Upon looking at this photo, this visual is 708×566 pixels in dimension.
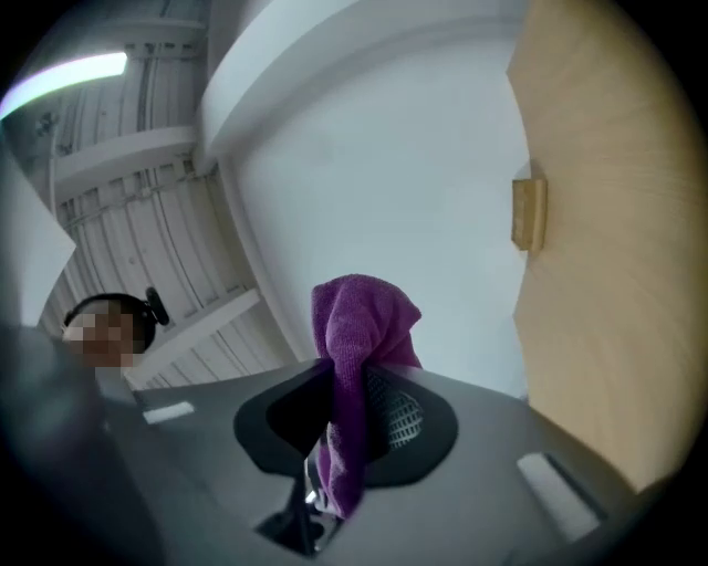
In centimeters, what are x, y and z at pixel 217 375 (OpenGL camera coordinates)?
(-134.3, -96.7, -124.5)

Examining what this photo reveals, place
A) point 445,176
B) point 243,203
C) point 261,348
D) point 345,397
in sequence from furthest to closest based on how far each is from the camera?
point 261,348
point 243,203
point 445,176
point 345,397

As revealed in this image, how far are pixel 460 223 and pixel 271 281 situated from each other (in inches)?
56.28

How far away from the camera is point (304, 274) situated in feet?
3.717

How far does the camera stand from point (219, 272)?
1.303 m

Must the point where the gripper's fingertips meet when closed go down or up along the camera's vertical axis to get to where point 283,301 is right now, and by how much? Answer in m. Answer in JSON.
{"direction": "down", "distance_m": 0.162}

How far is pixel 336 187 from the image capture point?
731 mm

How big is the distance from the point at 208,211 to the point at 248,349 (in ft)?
4.685

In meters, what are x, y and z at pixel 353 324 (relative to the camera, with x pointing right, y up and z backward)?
(0.000, -0.030, -0.105)

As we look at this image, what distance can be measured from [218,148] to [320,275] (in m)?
1.186

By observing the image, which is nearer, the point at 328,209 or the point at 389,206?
the point at 389,206

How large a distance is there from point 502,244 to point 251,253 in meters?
1.576

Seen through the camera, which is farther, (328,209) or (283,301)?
(283,301)

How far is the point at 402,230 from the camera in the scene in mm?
686

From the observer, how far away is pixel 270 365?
178.1 cm

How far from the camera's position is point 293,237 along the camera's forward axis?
3.344ft

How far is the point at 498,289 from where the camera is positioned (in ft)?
1.896

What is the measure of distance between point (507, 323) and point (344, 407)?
0.901m

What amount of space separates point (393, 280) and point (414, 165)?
51.9 cm

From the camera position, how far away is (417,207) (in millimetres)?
610

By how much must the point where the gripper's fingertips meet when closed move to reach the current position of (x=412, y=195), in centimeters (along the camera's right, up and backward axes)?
(23.6, 37.6, -49.2)

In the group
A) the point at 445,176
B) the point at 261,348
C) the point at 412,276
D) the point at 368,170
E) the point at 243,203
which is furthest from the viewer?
the point at 261,348

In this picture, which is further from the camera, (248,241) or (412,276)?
(248,241)

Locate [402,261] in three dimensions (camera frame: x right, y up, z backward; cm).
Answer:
(22.4, 7.5, -75.3)

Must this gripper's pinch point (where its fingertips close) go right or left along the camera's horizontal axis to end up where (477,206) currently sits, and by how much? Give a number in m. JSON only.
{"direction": "right", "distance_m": 0.454}

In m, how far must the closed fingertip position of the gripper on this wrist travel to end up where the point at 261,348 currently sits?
2.035

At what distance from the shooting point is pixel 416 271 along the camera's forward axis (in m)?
0.739
